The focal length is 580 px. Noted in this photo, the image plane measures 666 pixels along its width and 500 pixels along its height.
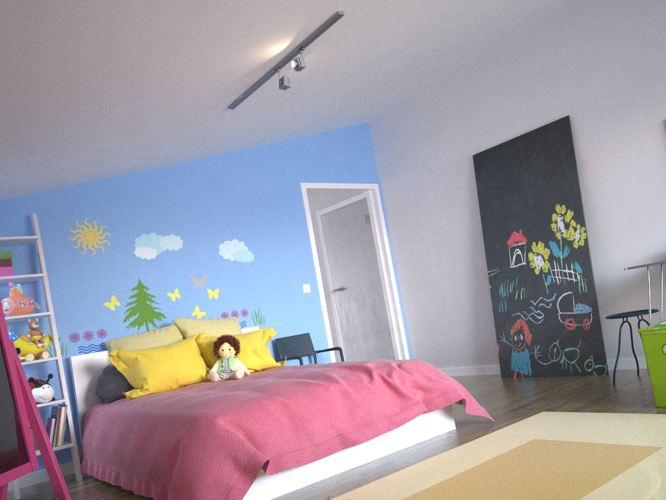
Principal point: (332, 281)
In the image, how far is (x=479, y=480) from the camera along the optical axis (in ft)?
7.59

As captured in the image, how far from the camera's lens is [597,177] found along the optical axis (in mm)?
4421

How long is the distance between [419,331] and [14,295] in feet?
12.4

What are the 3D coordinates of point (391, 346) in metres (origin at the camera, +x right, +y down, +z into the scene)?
(0.64, 0.70, 6.23)

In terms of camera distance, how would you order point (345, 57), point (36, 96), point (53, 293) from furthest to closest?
point (53, 293) → point (345, 57) → point (36, 96)

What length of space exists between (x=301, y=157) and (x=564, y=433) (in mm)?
3788

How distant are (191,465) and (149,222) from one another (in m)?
2.74

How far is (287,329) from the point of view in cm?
530

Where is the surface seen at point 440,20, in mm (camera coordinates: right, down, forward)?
(678, -1643, 3627)

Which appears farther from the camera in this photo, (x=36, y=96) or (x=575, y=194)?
(x=575, y=194)

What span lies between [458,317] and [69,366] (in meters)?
3.46

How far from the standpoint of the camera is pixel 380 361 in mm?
3411

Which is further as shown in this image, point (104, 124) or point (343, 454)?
point (104, 124)

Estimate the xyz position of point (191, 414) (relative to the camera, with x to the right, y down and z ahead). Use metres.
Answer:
(-0.65, 0.61, 2.65)

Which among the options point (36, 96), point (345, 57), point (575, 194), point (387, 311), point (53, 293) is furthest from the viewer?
point (387, 311)

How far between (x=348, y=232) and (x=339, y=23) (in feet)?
11.9

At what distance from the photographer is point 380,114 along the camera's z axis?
6.12m

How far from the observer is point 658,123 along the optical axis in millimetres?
4045

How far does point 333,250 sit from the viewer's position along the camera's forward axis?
6806 millimetres

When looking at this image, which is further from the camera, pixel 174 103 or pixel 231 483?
pixel 174 103

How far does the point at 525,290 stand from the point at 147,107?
3.27 meters

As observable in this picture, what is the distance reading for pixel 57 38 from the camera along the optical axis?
2139 millimetres

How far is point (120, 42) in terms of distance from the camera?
2.35m
